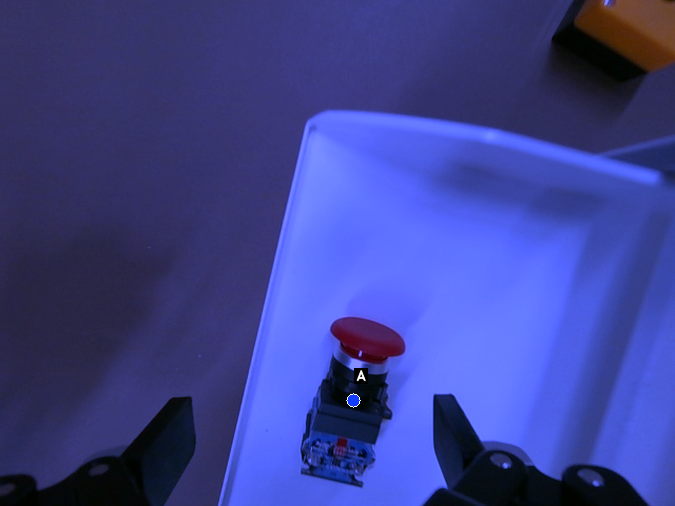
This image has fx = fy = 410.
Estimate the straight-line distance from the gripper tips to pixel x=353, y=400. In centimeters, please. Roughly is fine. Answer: 5 cm
